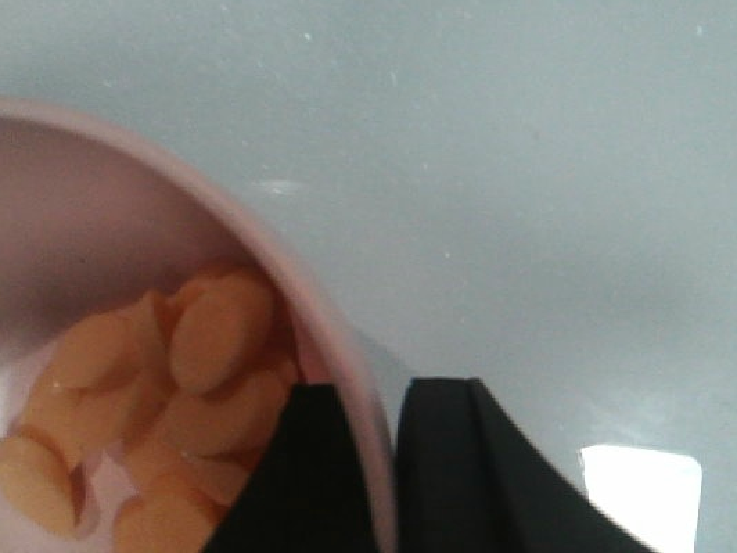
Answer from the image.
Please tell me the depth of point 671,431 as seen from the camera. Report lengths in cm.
approximately 17cm
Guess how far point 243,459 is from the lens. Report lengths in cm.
approximately 15cm
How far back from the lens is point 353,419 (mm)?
approximately 102mm
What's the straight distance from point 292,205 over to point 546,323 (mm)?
approximately 73mm
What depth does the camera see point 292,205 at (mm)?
approximately 182mm
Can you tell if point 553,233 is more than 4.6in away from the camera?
yes
